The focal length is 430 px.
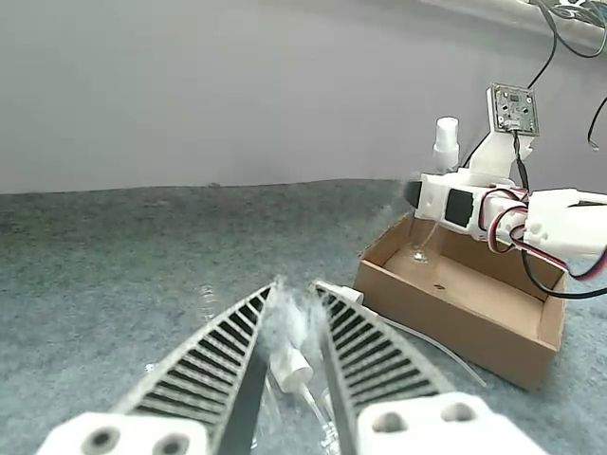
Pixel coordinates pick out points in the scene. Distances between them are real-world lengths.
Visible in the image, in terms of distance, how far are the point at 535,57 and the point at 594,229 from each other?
1.650ft

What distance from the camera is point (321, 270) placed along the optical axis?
15.64 inches

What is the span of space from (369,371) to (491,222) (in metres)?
0.22

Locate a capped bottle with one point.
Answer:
(445, 141)

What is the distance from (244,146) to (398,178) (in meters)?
0.26

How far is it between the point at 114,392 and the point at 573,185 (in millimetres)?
907

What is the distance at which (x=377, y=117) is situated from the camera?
1.875 ft

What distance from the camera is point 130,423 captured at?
0.251 feet

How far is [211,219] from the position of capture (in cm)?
43.9

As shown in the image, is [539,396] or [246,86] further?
[246,86]

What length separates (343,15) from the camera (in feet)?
1.57

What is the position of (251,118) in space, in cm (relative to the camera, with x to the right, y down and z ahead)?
(-5.9, -12.4, 48.8)

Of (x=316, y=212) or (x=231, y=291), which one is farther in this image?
(x=316, y=212)

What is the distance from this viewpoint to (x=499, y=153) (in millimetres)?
318

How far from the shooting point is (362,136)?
1.895ft

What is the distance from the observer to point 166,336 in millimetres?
292

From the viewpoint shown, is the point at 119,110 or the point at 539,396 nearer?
the point at 539,396

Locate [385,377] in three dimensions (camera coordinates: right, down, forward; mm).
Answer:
(18, 34, 96)
